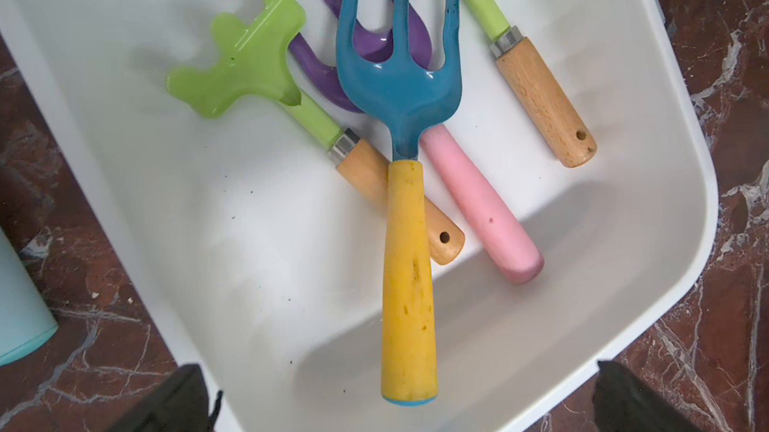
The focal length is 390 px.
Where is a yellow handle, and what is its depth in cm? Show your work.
Position in the image: (405, 238)
Edge pixels: (383, 282), (432, 282)
Span in the image = 432 - 383 = 49 px
Actual span: about 2.3 cm
Distance = focal length * actual span / span in the image = 390 * 2.3 / 49 = 18.3 cm
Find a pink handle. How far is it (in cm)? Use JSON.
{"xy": [477, 208], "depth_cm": 21.8}
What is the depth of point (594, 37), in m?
0.222
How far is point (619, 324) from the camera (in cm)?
18.6
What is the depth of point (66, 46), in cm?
13.8
